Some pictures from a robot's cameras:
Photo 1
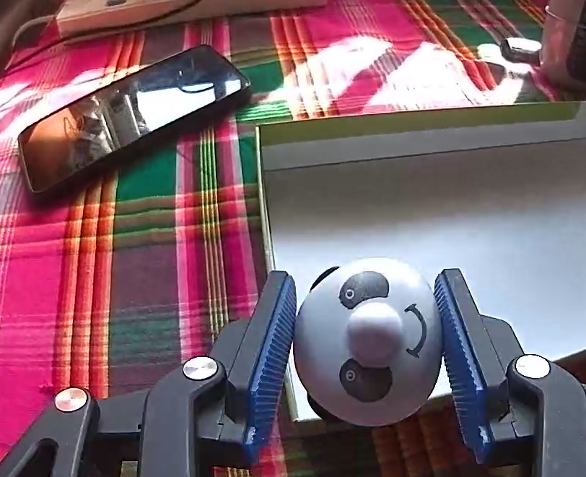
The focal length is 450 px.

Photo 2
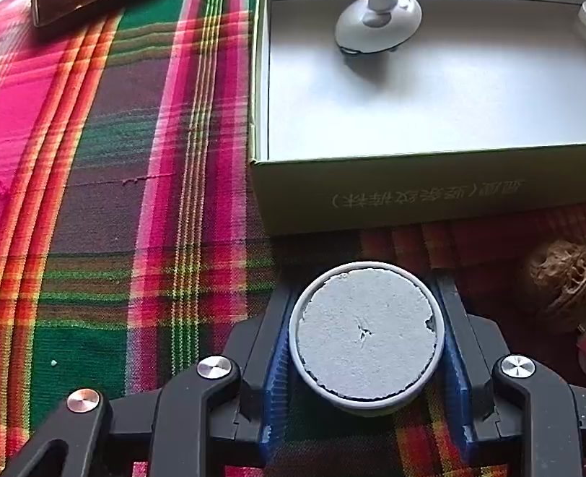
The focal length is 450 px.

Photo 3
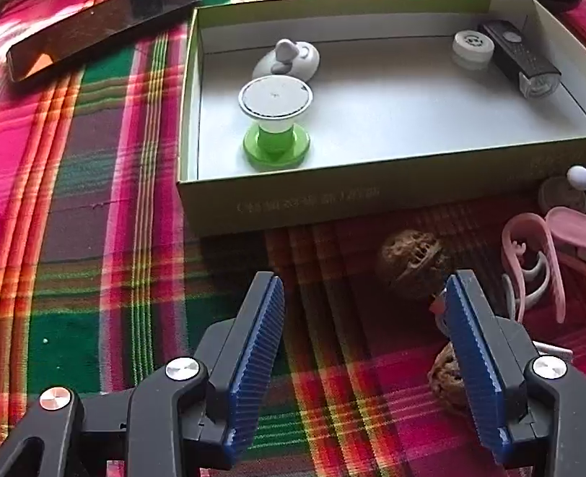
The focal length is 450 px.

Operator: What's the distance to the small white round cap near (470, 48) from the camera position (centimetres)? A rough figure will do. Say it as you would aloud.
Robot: twenty-four centimetres
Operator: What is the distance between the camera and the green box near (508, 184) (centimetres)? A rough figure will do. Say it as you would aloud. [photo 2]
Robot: twelve centimetres
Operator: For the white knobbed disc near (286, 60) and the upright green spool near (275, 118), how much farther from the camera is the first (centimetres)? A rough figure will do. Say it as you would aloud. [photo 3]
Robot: four centimetres
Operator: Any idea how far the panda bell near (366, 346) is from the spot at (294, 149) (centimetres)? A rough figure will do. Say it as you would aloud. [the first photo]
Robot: sixteen centimetres
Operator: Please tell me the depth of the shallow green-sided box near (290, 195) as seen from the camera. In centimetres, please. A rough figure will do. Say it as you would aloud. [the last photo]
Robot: seventeen centimetres
